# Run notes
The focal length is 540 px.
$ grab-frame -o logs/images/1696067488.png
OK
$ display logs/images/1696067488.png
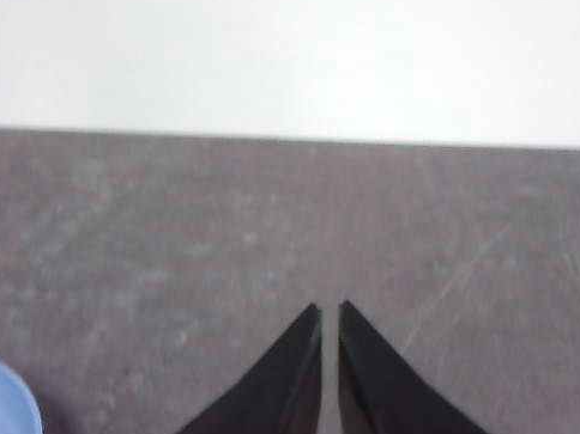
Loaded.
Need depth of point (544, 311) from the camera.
Its depth is about 39.8 centimetres.
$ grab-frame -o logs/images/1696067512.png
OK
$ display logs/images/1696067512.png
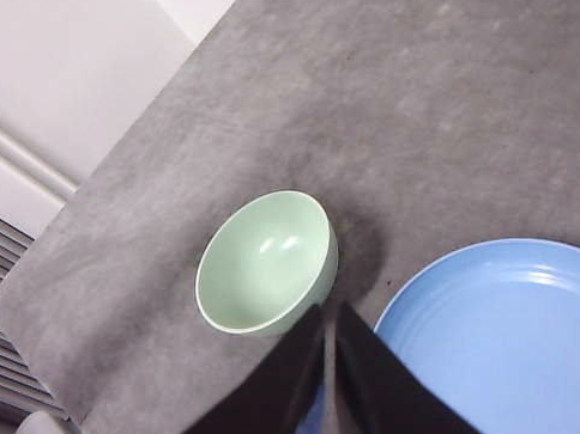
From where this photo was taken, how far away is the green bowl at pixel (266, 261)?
52.9 centimetres or so.
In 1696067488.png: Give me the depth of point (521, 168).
Roughly 66.7 centimetres from the viewpoint.
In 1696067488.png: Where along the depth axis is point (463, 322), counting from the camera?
I'd estimate 38.4 centimetres.
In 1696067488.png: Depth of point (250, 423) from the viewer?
It's about 7.7 centimetres away.
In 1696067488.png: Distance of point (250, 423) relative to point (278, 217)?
45.1 centimetres
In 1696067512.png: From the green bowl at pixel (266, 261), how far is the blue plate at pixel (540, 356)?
About 26.3 centimetres apart.
